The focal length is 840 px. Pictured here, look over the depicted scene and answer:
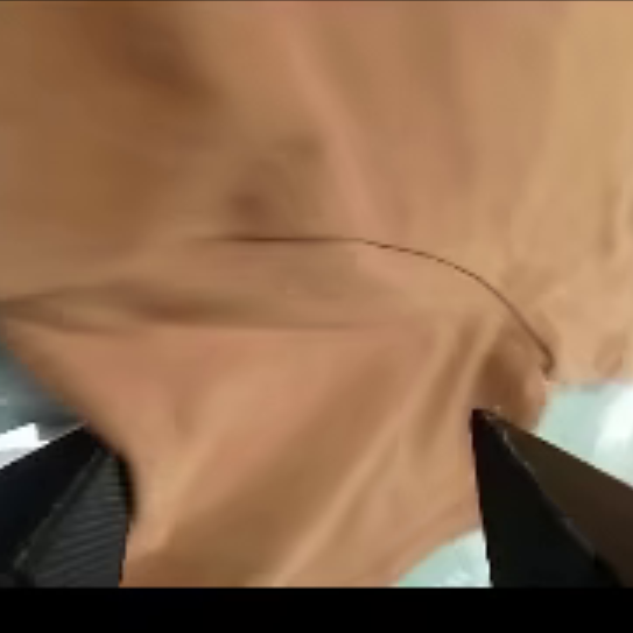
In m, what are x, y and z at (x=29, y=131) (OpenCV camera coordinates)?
(-0.046, -0.030, 0.135)

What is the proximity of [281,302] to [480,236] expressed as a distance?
3.05 inches

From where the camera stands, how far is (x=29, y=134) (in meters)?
0.135

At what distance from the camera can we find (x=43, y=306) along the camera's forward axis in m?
0.154

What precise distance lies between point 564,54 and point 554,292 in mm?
96

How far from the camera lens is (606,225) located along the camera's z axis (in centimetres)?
30.7

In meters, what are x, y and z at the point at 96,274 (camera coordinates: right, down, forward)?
(-0.042, -0.008, 0.158)

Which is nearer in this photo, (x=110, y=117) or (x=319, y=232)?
(x=110, y=117)

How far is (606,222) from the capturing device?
0.306m

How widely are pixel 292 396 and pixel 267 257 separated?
48 millimetres

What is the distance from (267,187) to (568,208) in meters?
0.139

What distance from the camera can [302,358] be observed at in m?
0.217

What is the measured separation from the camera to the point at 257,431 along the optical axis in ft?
0.717

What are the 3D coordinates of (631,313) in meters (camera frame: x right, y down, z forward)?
(0.138, -0.002, 0.368)

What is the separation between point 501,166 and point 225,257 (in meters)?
0.097

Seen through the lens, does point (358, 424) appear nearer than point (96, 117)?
No

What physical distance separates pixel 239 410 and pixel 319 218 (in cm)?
5.2

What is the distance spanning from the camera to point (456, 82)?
8.10 inches

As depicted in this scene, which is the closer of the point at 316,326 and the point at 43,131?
the point at 43,131

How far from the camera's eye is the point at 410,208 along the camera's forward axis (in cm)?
21.8

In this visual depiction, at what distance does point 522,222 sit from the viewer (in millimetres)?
262
